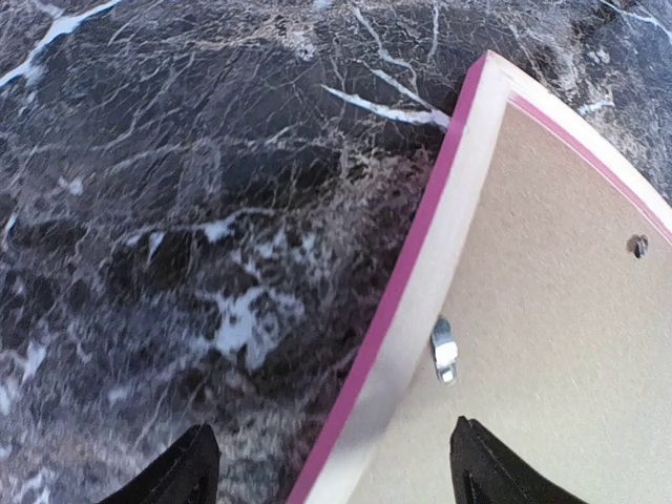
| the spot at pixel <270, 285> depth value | 4.9 inches. |
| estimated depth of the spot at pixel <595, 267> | 5.5 inches. |
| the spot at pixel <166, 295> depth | 4.6 inches. |
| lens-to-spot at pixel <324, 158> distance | 5.1 inches. |
